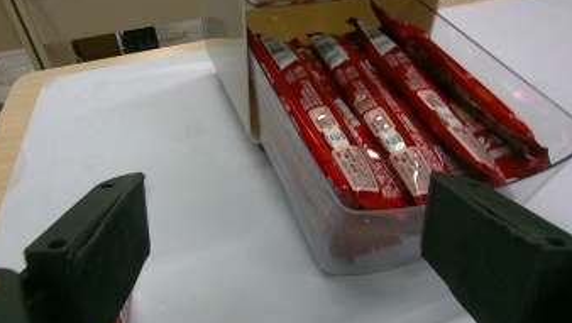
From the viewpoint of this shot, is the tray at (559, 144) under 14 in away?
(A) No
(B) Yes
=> (B) Yes
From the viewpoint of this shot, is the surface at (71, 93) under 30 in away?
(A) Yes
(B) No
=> (A) Yes
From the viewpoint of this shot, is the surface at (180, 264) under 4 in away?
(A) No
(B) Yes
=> (A) No
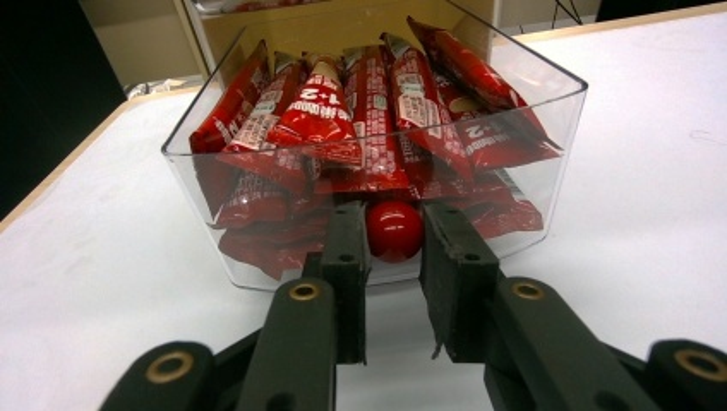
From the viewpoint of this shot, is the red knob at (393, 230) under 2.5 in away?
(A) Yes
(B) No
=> (B) No
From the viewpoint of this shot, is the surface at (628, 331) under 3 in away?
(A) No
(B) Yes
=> (A) No
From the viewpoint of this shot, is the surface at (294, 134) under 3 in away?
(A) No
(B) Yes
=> (A) No
